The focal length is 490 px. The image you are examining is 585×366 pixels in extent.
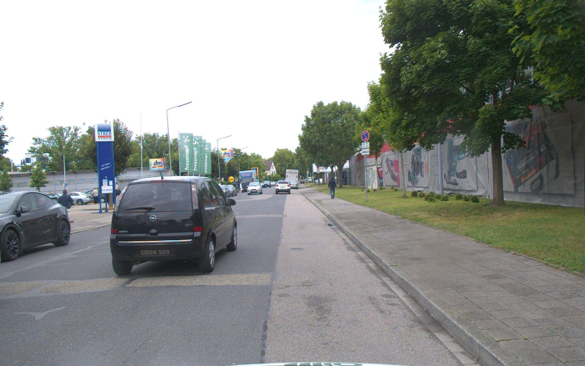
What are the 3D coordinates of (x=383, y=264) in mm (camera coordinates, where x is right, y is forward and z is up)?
(1580, 9023, -1473)

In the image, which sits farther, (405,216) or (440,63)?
(405,216)

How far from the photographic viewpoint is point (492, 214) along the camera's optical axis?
14.5m

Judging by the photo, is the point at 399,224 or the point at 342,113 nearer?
the point at 399,224

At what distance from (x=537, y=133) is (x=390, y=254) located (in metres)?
11.4

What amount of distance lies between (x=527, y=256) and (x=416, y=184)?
1103 inches

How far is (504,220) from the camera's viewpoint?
500 inches

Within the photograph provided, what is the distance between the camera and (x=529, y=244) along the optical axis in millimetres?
8690

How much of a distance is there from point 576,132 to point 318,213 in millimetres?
11793

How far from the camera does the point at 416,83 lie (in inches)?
593

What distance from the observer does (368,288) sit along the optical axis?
7120mm

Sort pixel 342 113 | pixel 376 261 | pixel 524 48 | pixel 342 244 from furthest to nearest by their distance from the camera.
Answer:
pixel 342 113, pixel 342 244, pixel 376 261, pixel 524 48

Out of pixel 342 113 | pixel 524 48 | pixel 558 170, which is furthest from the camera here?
pixel 342 113

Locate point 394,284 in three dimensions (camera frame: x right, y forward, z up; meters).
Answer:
(1.49, 7.56, -1.53)

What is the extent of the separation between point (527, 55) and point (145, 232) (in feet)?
21.7

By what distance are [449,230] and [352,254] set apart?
2.97 m

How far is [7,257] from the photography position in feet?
22.8

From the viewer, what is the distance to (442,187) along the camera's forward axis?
26.6 m

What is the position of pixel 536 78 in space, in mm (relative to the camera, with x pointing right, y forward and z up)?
(4012, 8264, 1623)

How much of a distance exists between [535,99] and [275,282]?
9832 mm

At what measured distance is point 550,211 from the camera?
13.6 m

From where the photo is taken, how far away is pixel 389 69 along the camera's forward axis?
54.2 ft
